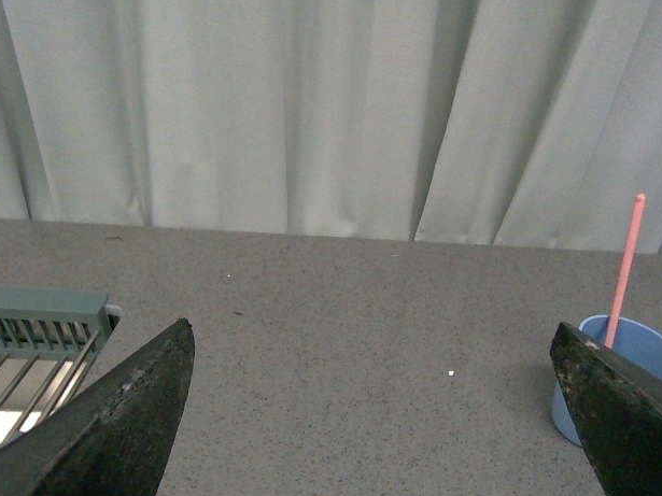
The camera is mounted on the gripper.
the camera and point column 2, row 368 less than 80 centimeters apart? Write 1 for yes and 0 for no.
1

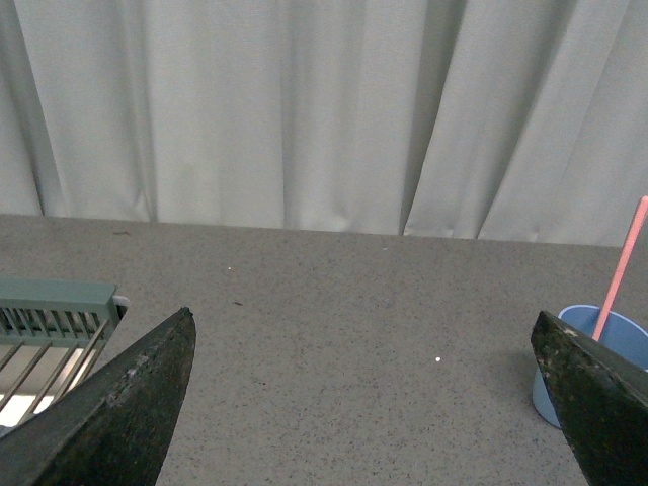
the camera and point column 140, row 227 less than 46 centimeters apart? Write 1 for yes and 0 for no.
0

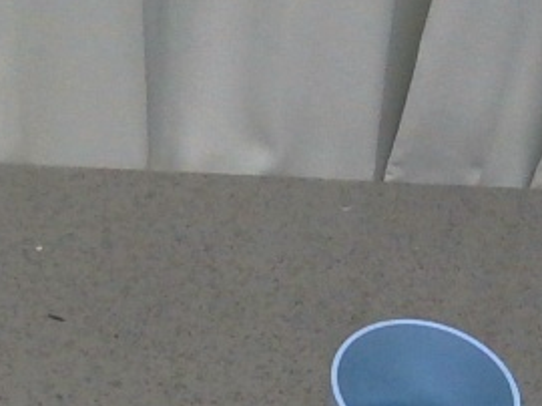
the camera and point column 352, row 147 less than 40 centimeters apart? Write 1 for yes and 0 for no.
0

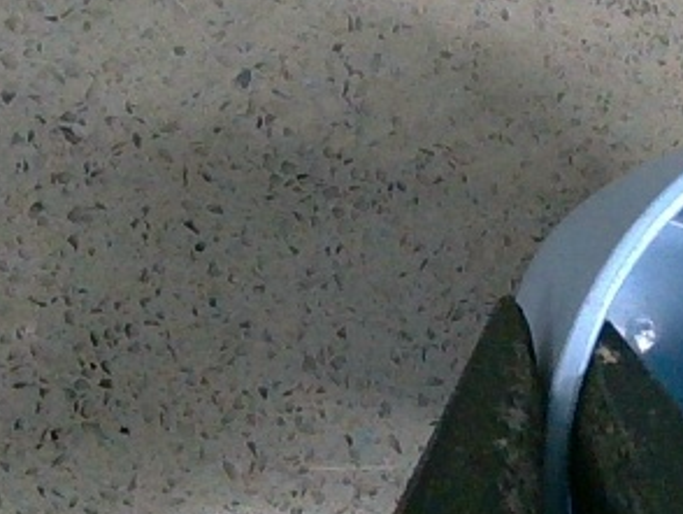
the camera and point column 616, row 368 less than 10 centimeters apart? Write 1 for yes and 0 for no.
1

